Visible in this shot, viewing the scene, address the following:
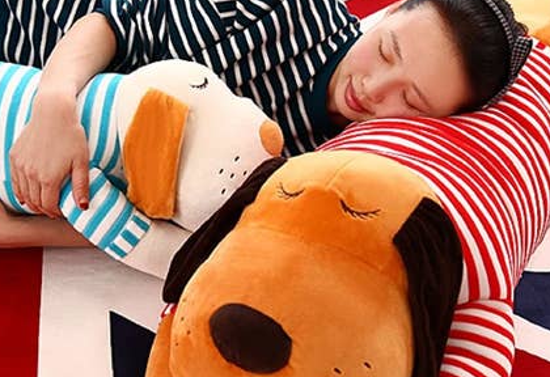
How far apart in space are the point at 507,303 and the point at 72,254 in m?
0.46

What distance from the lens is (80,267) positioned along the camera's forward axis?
44.0 inches

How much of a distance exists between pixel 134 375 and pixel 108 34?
1.27 feet

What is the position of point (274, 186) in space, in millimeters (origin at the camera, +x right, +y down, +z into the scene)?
(-1, -2, 843)

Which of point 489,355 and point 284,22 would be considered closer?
point 489,355

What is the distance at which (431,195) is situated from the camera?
2.78 feet

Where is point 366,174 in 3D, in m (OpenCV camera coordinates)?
(0.07, -0.01, 0.82)

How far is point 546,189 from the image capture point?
1.07m

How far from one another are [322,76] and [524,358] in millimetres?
366

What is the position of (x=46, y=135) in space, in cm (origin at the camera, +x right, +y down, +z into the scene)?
(-22, -5, 100)

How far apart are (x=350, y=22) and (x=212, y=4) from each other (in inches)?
7.0

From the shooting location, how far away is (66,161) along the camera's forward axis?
3.28ft

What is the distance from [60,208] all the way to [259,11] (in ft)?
1.03

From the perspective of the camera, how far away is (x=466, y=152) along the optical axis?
3.22ft

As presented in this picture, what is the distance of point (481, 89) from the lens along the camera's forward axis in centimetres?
105

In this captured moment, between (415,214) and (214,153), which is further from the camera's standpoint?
(214,153)

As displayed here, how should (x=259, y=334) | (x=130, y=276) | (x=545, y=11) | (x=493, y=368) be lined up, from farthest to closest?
(x=545, y=11) > (x=130, y=276) > (x=493, y=368) > (x=259, y=334)

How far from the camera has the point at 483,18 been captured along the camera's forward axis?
1.04 meters

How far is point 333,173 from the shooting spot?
82 cm

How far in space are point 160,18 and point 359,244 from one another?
477 millimetres

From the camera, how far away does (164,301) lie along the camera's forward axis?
970mm

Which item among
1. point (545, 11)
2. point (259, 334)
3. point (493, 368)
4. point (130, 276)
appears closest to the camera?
point (259, 334)

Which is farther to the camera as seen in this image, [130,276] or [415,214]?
[130,276]
